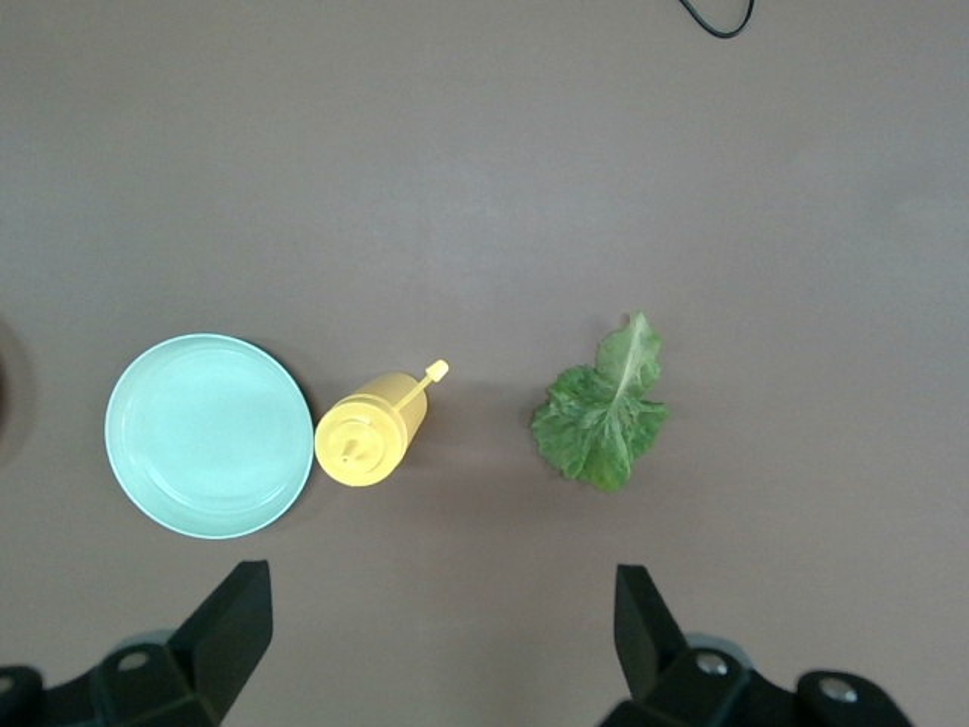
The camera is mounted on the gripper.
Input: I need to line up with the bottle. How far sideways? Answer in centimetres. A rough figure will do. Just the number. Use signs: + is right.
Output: -7
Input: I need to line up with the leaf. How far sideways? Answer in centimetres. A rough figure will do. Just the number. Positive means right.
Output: 13
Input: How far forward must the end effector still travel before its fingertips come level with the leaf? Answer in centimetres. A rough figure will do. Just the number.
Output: 39
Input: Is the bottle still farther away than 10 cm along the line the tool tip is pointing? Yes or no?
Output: yes
